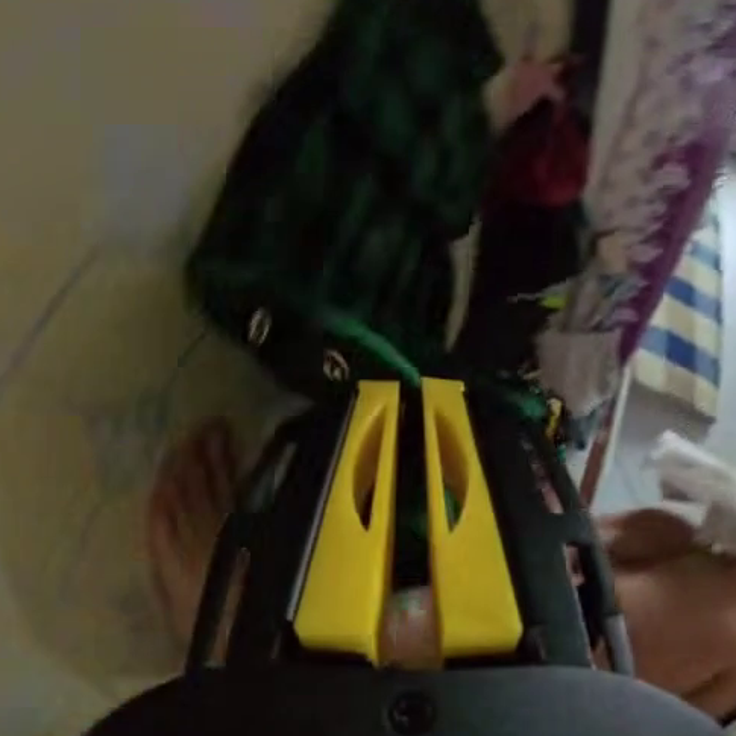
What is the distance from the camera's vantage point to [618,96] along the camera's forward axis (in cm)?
99.6

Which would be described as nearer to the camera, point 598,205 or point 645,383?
point 598,205

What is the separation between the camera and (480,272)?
1.202 meters

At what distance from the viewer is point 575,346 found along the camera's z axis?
1.391 m

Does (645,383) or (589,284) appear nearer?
(589,284)

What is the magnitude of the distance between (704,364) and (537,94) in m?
2.094

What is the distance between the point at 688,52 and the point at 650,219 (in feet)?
2.198

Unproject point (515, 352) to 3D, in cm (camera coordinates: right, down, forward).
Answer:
(45.1, -4.8, 125.4)

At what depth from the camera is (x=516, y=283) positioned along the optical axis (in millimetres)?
1212

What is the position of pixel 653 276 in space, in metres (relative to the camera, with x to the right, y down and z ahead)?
(1.221, -0.409, 1.548)

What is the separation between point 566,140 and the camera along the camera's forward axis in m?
1.075

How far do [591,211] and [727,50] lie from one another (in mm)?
784

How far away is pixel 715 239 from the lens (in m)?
2.517

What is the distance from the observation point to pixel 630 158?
115.5 centimetres

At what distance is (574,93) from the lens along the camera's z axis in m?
1.103

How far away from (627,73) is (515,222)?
1.967 ft

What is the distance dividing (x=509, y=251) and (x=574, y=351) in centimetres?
49.0

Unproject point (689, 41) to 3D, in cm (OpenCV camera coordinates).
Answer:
(84.1, -92.6, 74.0)

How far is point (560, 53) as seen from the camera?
1.027m

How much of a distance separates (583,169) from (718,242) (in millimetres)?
2513
